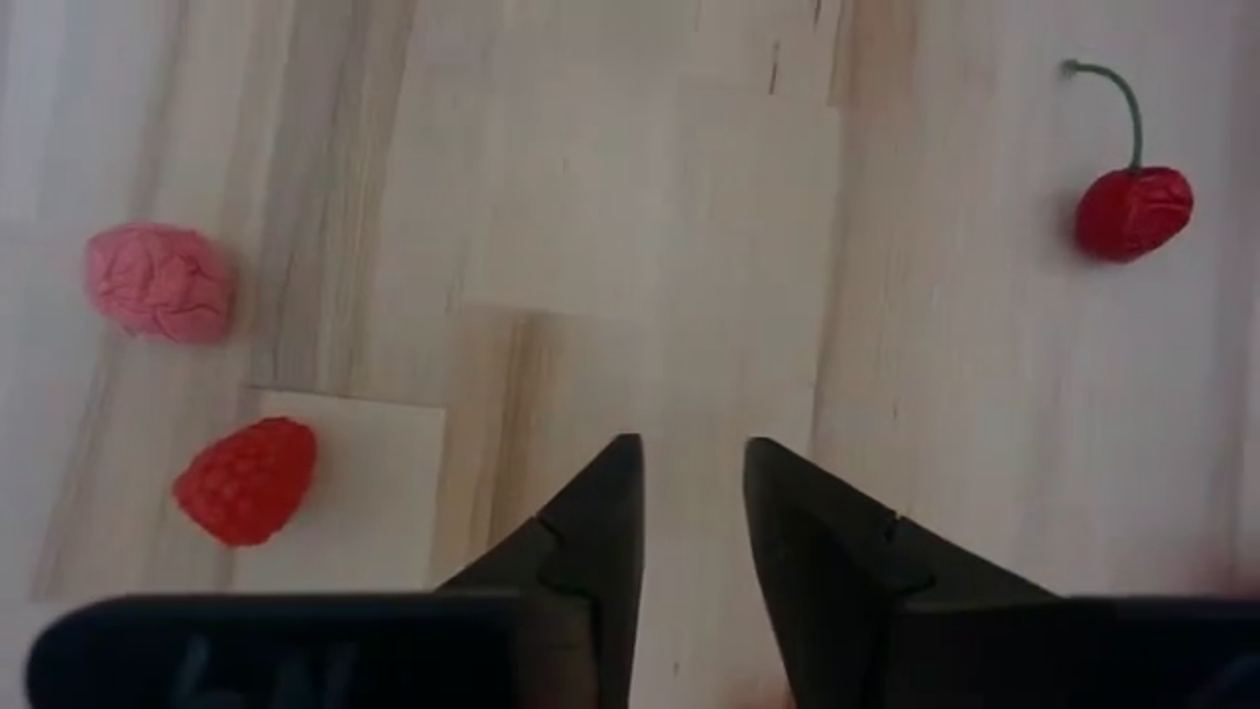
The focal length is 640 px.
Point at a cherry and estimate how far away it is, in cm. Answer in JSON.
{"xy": [1133, 207], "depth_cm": 16.7}
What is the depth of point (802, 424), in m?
0.168
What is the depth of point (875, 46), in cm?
17.4
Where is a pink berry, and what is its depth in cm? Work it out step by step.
Position in the image: (162, 280)
Edge pixels: (160, 225), (160, 337)
Apparent span = 337 - 225 = 112 px
Actual span ≈ 2.3 cm
Distance = focal length · actual span / apparent span = 640 · 2.3 / 112 = 13.1 cm
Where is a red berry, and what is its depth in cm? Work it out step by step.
Position in the image: (247, 479)
Edge pixels: (207, 531), (298, 420)
Apparent span = √((298 - 207)² + (531 - 420)²) = 144 px
Actual span ≈ 2.8 cm
Distance = focal length · actual span / apparent span = 640 · 2.8 / 144 = 12.4 cm
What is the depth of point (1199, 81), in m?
0.194
